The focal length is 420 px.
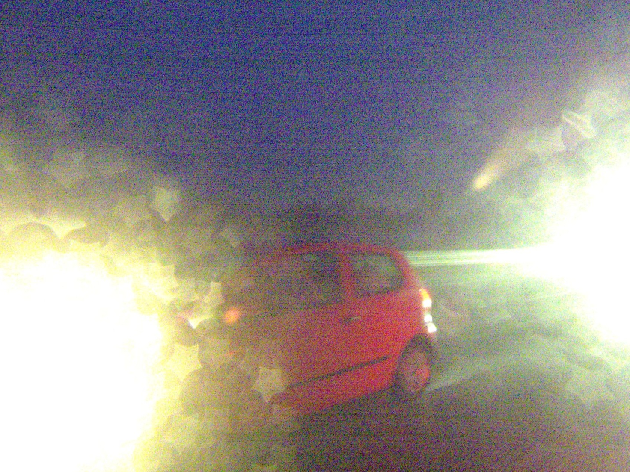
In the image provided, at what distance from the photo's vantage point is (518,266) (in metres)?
24.7

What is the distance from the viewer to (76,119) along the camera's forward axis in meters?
6.53

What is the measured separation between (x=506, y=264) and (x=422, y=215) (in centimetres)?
2583

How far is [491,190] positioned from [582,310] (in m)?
9.68

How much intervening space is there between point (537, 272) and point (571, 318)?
1344 centimetres

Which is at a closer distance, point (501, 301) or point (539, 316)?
point (539, 316)

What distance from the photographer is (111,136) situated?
22.9 ft

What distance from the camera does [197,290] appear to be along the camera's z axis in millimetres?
4070

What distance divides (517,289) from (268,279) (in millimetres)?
11742

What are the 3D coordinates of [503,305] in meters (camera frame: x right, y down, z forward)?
(4.43, 1.57, 9.86)

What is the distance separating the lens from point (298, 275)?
3248mm

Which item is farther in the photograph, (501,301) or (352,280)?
(501,301)

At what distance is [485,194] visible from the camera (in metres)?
1.00

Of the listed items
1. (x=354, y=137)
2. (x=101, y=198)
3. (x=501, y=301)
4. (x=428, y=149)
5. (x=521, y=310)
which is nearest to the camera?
(x=354, y=137)

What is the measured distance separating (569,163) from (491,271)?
20.0m

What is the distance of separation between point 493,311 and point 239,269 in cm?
671

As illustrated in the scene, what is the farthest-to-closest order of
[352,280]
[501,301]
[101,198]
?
[501,301] > [101,198] > [352,280]

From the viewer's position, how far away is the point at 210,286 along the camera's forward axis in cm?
405

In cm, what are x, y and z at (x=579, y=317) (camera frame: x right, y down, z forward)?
(527, 157, 832)

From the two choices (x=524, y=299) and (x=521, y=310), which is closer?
(x=521, y=310)

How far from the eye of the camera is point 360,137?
2.14 metres

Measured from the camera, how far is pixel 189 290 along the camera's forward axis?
411cm

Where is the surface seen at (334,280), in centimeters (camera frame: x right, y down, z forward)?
(19, 41, 409)
